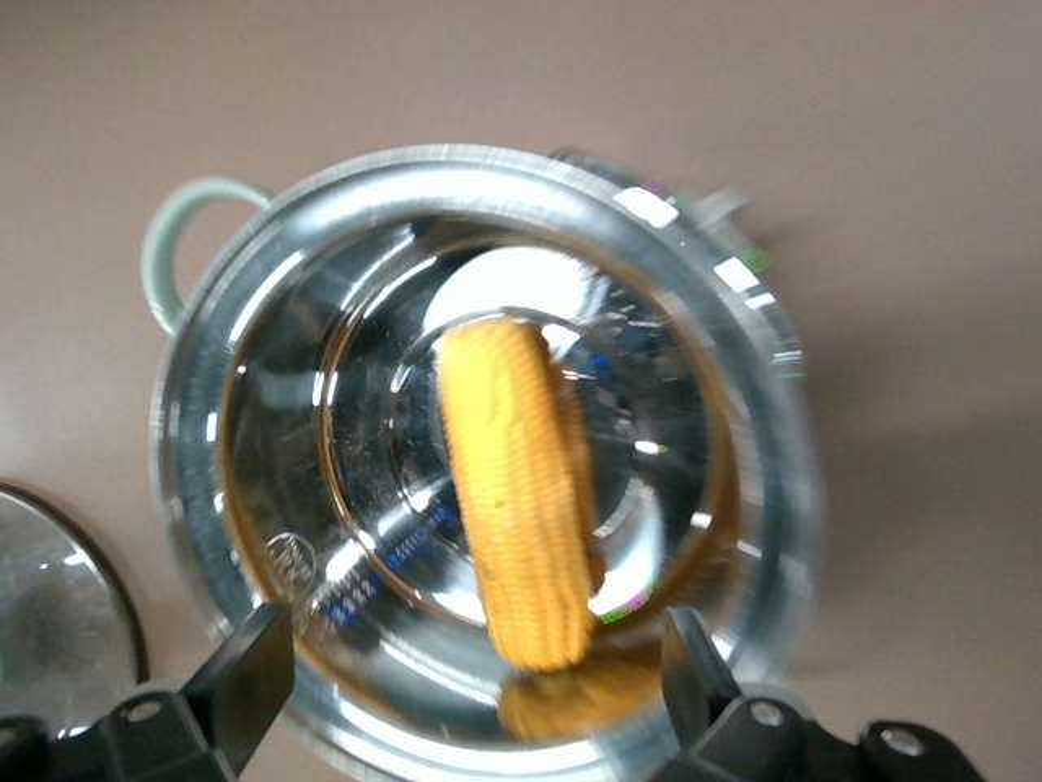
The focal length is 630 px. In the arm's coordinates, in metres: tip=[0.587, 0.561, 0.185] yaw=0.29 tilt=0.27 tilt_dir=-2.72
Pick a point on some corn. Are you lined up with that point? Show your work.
Corn: pixel (518, 456)
Spot straight below the gripper: (542, 533)
Error right in the picture ≈ -0.008 m
Error up in the picture ≈ 0.028 m
Picture right, in the arm's axes = (cos(yaw), sin(yaw)) = (cos(0.29), sin(0.29)) = (0.958, 0.286)
Picture up, in the arm's axes = (-sin(yaw), cos(yaw)) = (-0.286, 0.958)
Move = error right · picture right + error up · picture up = -0.008 · (0.958, 0.286) + 0.028 · (-0.286, 0.958) = (-0.016, 0.025) m
New position = tip + move = (0.587, 0.561) + (-0.016, 0.025) = (0.571, 0.586) m
Distance to move = √((-0.016)² + 0.025²) = 0.030 m
Lined up (within 0.02 m)? 0.030 ≥ 0.02, so no
